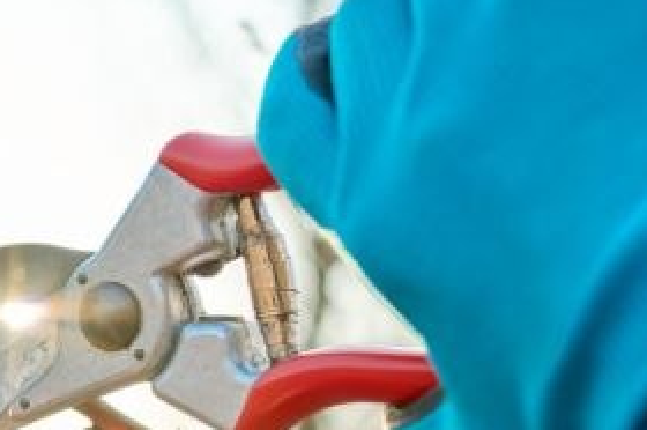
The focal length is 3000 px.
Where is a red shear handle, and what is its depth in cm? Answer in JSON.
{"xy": [329, 387], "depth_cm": 79.3}
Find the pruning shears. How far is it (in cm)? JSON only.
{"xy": [158, 315], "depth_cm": 83.3}
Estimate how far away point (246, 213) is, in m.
0.82
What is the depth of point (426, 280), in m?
0.63
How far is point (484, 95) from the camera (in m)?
0.62
